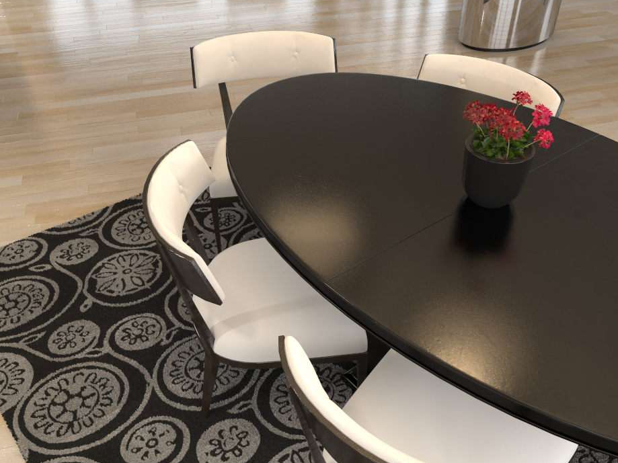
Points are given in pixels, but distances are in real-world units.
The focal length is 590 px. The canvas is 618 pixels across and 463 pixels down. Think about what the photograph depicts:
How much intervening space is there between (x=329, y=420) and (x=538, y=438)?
671 millimetres

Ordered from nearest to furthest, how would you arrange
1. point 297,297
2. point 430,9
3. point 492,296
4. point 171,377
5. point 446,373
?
point 446,373, point 492,296, point 297,297, point 171,377, point 430,9

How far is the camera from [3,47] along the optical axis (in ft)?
15.9

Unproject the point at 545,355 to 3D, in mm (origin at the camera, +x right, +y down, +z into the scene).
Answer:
(509, 267, 1249)

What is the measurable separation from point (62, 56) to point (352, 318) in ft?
13.6

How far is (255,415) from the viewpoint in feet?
6.66

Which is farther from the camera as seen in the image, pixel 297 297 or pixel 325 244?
pixel 297 297

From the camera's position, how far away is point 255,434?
1962mm

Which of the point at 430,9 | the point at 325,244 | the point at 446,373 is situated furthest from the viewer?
the point at 430,9

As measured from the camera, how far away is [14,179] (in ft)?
10.8

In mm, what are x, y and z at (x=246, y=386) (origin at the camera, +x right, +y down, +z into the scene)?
(-228, 565, 2127)

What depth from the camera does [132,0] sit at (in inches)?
227

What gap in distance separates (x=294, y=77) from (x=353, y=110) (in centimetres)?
36

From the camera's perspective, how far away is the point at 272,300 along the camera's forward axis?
1876 mm

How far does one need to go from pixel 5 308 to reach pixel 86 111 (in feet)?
6.03

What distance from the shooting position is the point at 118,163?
3.42m

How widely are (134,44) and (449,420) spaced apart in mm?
4291

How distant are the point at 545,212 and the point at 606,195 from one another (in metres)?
0.22

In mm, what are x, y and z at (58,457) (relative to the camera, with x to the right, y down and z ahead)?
(-822, 741, 1905)

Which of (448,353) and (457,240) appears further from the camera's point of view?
(457,240)

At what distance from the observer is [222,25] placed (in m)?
5.20

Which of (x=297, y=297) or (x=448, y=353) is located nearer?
(x=448, y=353)

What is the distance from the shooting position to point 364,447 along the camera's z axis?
1047 millimetres
